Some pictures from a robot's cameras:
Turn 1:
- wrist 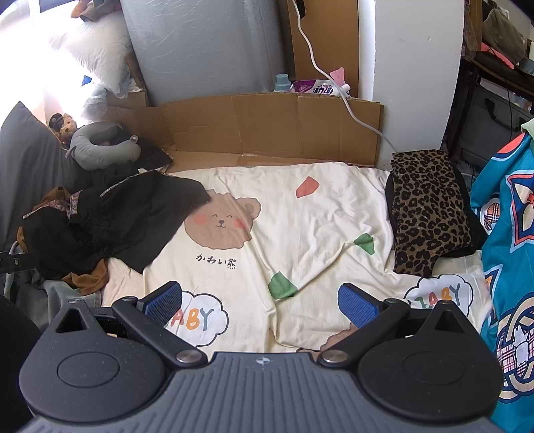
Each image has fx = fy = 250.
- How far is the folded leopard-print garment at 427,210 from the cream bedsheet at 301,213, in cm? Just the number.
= 31.1
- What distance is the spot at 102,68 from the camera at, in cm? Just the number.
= 58.8
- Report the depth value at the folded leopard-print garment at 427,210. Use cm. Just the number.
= 47.9
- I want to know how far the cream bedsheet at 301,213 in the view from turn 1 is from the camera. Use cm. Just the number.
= 61.6
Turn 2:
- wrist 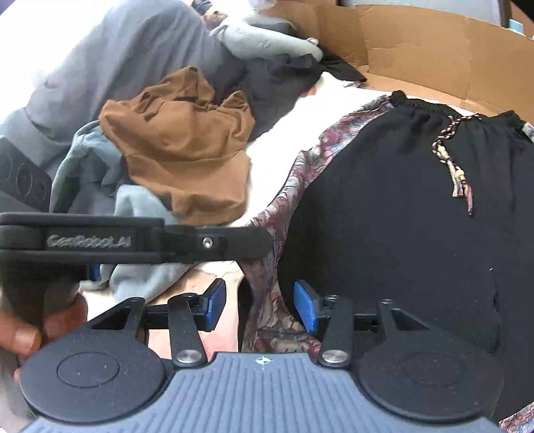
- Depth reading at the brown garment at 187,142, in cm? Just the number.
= 39.9
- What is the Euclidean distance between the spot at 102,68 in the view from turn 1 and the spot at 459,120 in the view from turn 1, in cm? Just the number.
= 122.6
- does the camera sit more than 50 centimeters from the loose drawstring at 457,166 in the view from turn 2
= no
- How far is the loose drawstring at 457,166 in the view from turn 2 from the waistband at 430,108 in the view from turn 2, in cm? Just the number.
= 15.2
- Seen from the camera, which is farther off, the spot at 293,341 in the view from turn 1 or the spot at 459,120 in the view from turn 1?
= spot at 459,120 in the view from turn 1
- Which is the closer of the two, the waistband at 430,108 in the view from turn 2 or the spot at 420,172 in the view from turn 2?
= spot at 420,172 in the view from turn 2
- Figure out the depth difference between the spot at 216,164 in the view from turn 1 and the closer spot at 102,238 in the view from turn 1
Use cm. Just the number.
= 24.0
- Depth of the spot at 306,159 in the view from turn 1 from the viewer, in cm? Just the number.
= 76.4
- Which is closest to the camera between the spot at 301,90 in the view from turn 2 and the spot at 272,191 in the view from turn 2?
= spot at 272,191 in the view from turn 2
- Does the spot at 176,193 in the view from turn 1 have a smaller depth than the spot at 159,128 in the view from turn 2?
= no
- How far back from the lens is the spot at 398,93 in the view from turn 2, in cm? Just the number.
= 38.6
